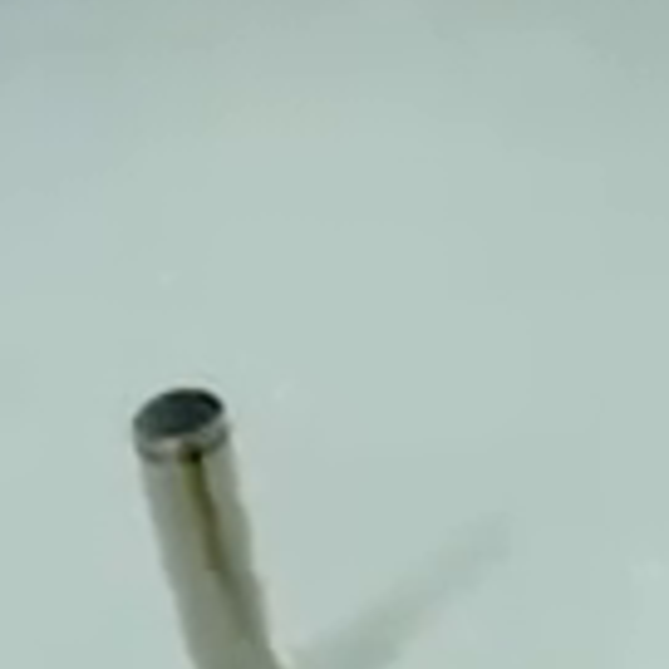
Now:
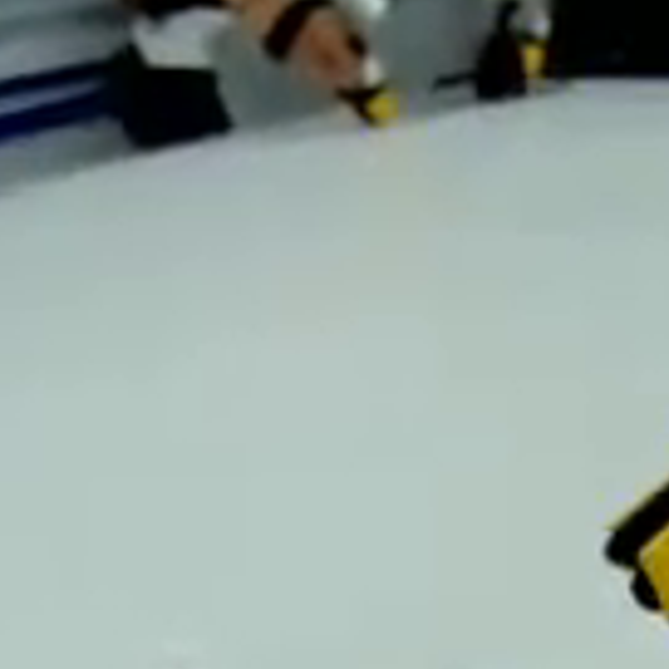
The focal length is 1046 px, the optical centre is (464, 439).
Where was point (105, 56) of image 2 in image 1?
out of view
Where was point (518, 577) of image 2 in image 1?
[587, 338]
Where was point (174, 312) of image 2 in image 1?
[193, 68]
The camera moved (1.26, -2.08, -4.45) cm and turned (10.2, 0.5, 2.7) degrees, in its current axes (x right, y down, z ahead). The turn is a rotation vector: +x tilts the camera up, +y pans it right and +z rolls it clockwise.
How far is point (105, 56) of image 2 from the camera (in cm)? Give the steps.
In image 1: out of view, so can't triangulate
Estimated depth ≈ 237.4 cm
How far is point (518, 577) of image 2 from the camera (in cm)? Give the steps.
In image 1: (587, 338)
Lens distortion: small
Corrected for the turn = (587, 338) rotated by (-10.2, -0.5, -2.7) degrees = (577, 519)
Parallax in x = 577 - 518 = 59 px
Pixels from centre = 577 - 464 = 113 px
Depth = (focal length · move right - pixels from centre · move ahead) / parallax = (1046 · 1.26 - 113 · (-4.45)) / 59 = (1317.96 - (-502.85)) / 59 = 1820.81 / 59 = 30.9 cm
